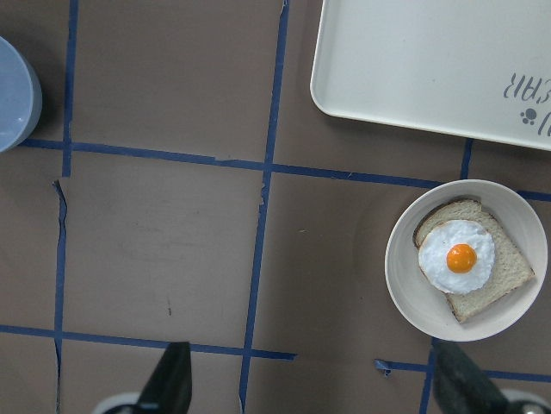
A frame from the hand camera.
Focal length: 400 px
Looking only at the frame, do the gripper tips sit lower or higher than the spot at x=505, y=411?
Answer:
higher
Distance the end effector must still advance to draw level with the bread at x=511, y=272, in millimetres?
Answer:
321 mm
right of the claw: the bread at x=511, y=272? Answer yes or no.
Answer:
yes
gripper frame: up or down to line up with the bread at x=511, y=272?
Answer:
down
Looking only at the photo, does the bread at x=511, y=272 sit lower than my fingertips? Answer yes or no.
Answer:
no
